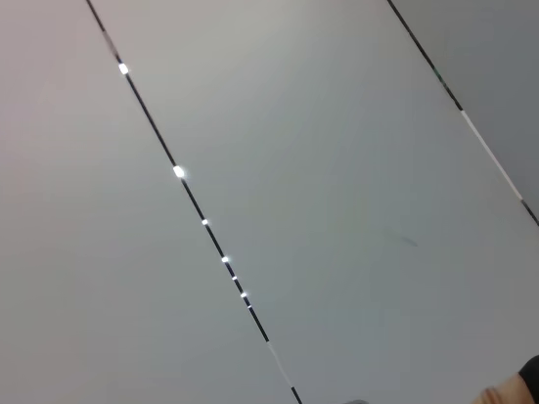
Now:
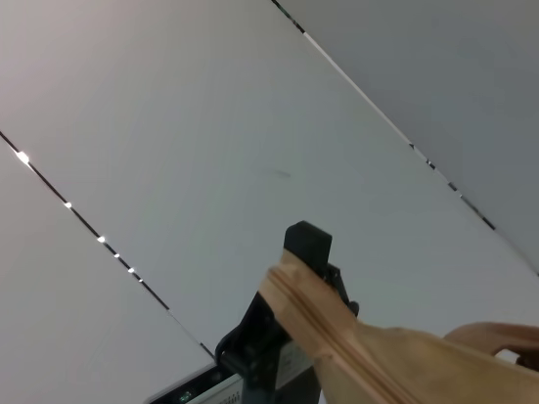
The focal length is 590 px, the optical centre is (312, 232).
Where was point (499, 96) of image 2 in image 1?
out of view
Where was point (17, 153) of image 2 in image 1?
[173, 166]
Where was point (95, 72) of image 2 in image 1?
[259, 109]
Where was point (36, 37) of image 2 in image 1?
[217, 69]
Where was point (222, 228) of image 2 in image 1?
[338, 277]
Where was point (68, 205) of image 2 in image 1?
[205, 222]
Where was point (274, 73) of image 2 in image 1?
[422, 142]
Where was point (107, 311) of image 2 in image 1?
[213, 329]
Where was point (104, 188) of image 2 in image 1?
[240, 214]
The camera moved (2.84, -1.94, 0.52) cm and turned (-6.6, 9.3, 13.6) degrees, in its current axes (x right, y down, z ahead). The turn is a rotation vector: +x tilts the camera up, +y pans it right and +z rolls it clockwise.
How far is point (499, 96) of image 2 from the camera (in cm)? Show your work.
In image 1: out of view, so can't triangulate
Depth ≈ 62.3 cm
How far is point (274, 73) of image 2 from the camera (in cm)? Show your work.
In image 1: (422, 142)
Lens distortion: small
With the camera's turn undone = (422, 142) rotated by (6.6, -9.3, -13.6) degrees = (295, 61)
Shift in x = 295 − 274 = 21 px
Pixels from centre = 295 − 312 = -17 px
Depth = (focal length × move right − pixels from centre × move ahead) ÷ shift = (590 × 2.84 − (-17) × 0.52) ÷ 21 = (1675.6 − (-8.84)) ÷ 21 = 1684.44 ÷ 21 = 80.2 cm
